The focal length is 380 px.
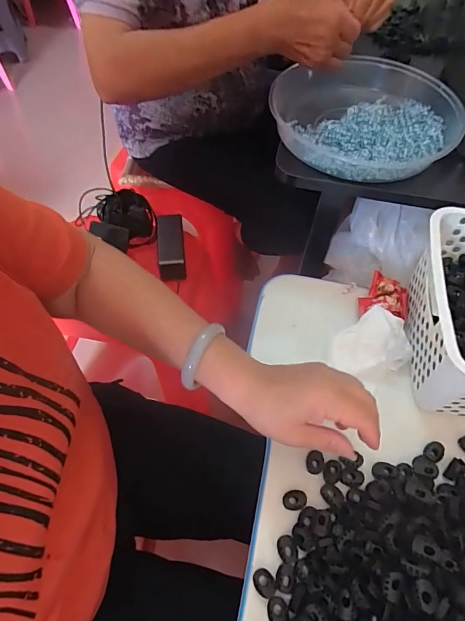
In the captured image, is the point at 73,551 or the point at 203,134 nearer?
the point at 73,551

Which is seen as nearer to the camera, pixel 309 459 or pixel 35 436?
pixel 35 436

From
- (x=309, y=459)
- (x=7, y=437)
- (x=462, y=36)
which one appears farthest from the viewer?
(x=462, y=36)

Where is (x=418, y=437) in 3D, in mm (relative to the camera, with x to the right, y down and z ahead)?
(197, 135, 407)

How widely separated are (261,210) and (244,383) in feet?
1.906

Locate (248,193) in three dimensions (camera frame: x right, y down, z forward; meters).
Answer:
(0.034, -0.248, 0.833)

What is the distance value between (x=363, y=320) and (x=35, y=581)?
393 millimetres

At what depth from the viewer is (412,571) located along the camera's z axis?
290 millimetres

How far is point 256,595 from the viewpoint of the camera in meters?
0.314

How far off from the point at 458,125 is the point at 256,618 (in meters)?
0.582

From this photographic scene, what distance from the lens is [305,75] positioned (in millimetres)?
607

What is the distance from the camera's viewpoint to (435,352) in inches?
14.56

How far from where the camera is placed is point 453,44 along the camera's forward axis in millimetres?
678

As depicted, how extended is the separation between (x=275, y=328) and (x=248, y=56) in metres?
0.355

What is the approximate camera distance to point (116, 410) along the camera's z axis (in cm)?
53.0

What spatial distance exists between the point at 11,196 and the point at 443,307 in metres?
0.389

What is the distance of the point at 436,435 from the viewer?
40.5 centimetres

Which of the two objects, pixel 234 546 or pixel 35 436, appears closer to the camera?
pixel 35 436

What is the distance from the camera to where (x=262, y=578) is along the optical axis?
12.58 inches

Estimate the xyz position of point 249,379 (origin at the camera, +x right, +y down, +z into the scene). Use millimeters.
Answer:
(15, 60, 333)

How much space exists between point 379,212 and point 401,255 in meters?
0.064

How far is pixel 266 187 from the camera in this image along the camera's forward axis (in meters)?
0.819

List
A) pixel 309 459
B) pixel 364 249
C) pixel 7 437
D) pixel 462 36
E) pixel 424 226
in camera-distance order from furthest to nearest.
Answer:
pixel 462 36, pixel 364 249, pixel 424 226, pixel 309 459, pixel 7 437
